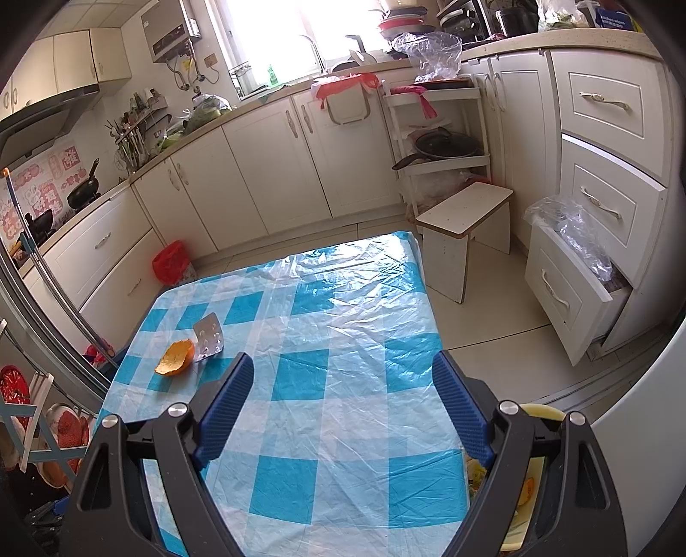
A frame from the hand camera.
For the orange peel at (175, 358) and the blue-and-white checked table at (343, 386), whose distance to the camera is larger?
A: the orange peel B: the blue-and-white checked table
A
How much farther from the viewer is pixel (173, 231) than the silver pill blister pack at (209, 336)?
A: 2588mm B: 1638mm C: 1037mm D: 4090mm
C
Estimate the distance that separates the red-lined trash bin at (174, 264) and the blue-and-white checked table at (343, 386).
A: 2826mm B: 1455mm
B
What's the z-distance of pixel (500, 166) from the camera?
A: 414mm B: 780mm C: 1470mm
B
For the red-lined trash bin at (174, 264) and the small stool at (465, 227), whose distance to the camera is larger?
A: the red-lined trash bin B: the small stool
A
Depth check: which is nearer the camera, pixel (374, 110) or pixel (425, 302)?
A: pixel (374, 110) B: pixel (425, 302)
B
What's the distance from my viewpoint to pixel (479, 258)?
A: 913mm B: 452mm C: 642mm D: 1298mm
A
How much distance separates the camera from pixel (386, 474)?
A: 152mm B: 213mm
A
